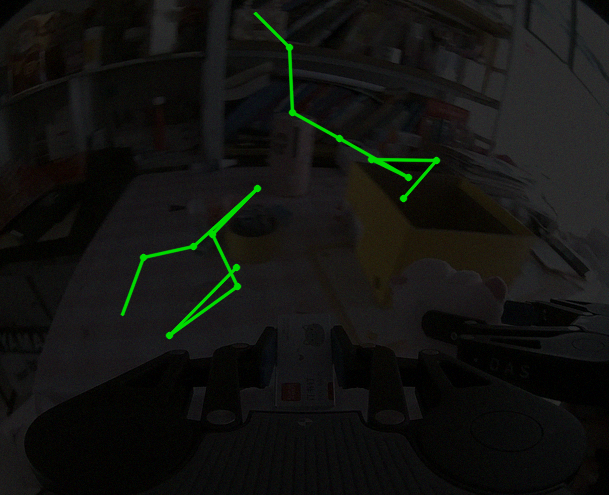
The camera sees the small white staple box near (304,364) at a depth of 13 cm.
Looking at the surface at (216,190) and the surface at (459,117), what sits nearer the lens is the surface at (216,190).
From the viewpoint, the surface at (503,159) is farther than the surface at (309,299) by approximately 55 cm.
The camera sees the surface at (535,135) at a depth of 124 cm.
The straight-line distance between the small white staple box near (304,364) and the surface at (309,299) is 23 cm.
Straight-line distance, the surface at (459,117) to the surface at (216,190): 91 cm.
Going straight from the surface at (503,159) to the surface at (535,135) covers 80 cm.
